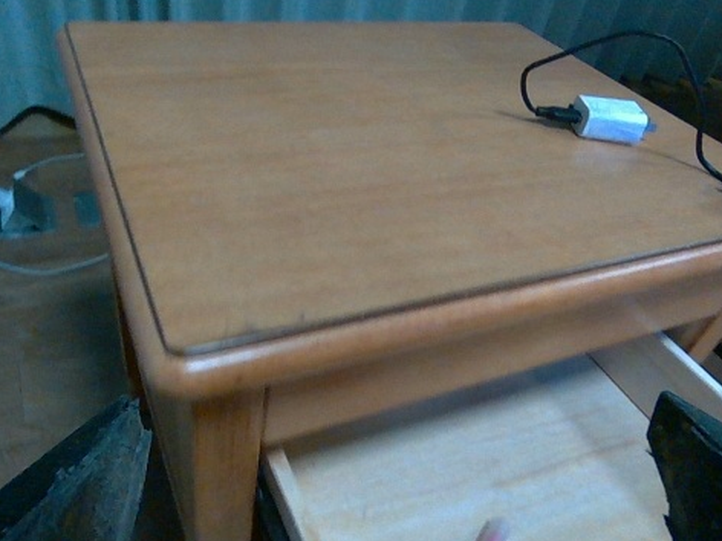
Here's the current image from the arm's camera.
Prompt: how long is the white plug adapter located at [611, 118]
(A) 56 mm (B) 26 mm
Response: A

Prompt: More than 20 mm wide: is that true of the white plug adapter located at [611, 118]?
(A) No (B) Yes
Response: B

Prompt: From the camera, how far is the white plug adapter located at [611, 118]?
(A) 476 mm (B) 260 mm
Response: A

